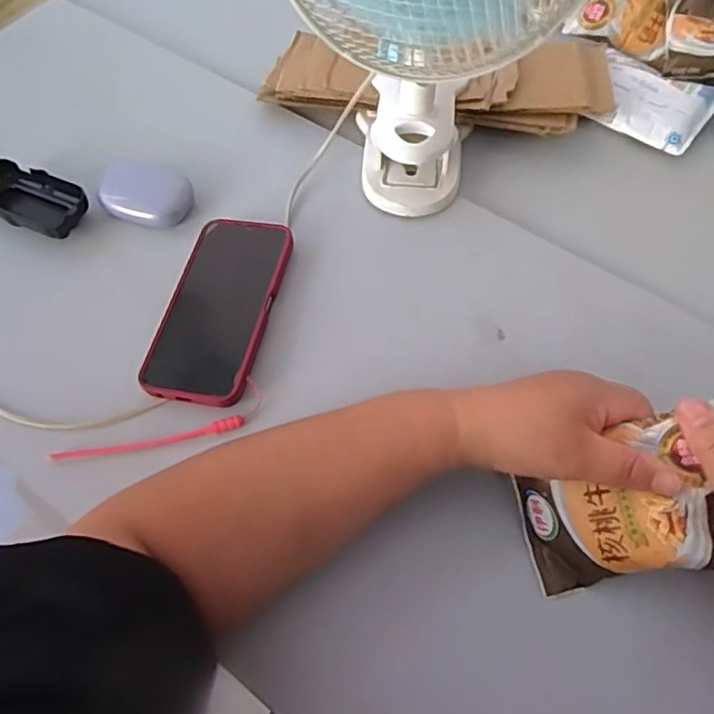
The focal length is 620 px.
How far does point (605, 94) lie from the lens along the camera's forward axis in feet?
1.84

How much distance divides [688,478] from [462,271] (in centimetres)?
22.5

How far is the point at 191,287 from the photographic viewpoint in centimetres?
50.1

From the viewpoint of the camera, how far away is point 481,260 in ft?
1.66

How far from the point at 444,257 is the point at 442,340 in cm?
7.2

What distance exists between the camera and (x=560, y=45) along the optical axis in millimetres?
588

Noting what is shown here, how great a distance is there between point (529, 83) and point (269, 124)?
248 millimetres

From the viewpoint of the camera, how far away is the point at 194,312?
0.49 metres

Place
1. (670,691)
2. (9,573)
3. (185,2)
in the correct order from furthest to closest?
(185,2) → (670,691) → (9,573)

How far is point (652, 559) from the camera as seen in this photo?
35.7 cm

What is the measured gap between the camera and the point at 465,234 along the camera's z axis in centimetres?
52.0

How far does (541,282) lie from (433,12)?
0.21 meters

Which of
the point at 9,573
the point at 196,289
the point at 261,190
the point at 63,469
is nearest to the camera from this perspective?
the point at 9,573

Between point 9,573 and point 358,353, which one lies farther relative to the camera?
point 358,353

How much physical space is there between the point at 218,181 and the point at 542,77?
0.31 meters

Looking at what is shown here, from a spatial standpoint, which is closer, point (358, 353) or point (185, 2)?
point (358, 353)

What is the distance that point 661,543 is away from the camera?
1.164 ft

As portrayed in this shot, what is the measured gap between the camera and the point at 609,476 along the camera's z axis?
353 mm

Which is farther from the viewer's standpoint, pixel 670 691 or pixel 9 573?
pixel 670 691

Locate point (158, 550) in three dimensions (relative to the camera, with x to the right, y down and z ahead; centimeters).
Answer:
(-10.3, 10.1, 32.5)

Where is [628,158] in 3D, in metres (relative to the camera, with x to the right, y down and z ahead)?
(0.248, -0.181, 0.570)

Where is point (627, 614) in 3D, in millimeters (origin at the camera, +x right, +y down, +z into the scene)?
(168, 160, 388)

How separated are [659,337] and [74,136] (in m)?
0.59
